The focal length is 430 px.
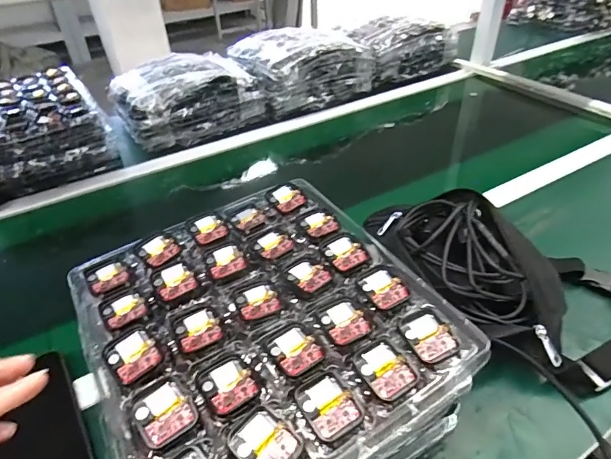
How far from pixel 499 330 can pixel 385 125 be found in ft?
2.809

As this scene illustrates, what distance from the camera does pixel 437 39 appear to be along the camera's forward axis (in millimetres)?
1087

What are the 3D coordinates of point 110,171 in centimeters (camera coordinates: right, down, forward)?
(-38.4, -11.5, 83.9)

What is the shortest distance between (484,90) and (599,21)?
1.867 ft

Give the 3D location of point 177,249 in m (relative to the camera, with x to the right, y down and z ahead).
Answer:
(-0.126, 0.019, 0.420)

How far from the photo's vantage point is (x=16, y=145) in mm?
697

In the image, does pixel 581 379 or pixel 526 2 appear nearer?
pixel 581 379

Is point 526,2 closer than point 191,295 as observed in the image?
No

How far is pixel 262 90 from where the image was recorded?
3.011 feet

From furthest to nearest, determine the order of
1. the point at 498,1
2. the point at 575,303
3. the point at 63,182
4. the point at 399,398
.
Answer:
the point at 498,1
the point at 63,182
the point at 575,303
the point at 399,398

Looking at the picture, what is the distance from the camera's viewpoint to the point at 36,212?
0.757 metres

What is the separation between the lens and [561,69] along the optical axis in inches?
57.13

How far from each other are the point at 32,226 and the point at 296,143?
0.566 meters

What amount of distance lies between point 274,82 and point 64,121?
0.415 metres

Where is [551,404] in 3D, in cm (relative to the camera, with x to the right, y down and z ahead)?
(24.8, 17.6, 43.0)

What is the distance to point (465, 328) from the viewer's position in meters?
0.344

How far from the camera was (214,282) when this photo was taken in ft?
1.272

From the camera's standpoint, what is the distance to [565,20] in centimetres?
138.6

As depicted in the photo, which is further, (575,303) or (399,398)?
(575,303)

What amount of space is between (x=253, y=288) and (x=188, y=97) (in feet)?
1.954

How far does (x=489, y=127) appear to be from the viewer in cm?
121.5

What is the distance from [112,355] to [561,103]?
109.4 cm

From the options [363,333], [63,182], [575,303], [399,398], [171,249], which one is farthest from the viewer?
[63,182]
